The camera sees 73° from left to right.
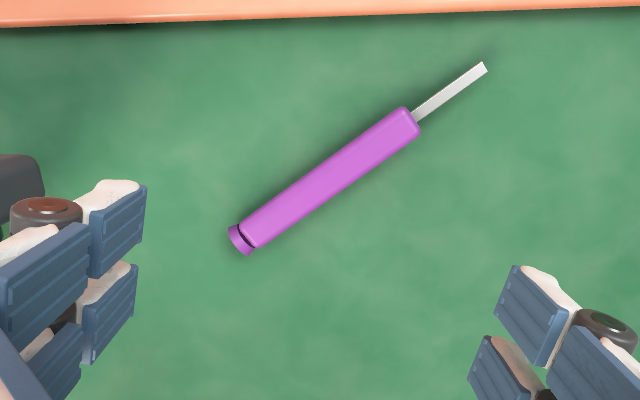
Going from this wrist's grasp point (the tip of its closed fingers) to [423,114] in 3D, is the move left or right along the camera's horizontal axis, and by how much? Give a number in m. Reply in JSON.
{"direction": "right", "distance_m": 0.062}

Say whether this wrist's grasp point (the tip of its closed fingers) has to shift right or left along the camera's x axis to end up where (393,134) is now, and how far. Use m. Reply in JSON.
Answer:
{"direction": "right", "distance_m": 0.044}

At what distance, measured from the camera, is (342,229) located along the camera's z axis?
299 mm

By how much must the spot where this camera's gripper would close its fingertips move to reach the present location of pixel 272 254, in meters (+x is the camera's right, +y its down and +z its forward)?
(-0.033, 0.008, 0.159)

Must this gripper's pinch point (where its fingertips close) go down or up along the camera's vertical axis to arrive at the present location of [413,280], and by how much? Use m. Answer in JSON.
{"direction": "down", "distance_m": 0.028}

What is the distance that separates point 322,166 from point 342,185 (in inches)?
0.67

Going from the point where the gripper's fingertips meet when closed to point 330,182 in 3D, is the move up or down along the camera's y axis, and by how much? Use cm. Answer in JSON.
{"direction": "up", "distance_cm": 4.1}

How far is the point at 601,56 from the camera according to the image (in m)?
0.264

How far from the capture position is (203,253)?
30.4 cm

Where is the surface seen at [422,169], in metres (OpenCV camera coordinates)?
(0.068, -0.020, 0.286)

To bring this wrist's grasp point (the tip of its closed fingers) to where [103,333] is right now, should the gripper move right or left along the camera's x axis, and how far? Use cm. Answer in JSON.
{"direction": "left", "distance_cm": 6.2}

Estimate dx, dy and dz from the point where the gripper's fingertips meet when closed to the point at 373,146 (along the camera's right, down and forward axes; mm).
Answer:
(32, -62, 113)

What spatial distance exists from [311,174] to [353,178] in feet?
0.085

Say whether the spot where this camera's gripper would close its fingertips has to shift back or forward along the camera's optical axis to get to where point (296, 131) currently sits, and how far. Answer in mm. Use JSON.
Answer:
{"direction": "forward", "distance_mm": 132}

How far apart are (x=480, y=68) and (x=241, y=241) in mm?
179

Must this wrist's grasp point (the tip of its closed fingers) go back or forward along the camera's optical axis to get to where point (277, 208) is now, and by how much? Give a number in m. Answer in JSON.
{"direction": "forward", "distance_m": 0.125}

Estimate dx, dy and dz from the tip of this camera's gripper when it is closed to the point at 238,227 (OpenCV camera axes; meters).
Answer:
(-0.054, -0.012, 0.137)

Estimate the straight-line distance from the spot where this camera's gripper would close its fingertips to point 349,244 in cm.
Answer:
15.8

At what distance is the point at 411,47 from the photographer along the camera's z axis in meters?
0.262

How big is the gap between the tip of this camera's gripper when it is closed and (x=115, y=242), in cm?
6.5
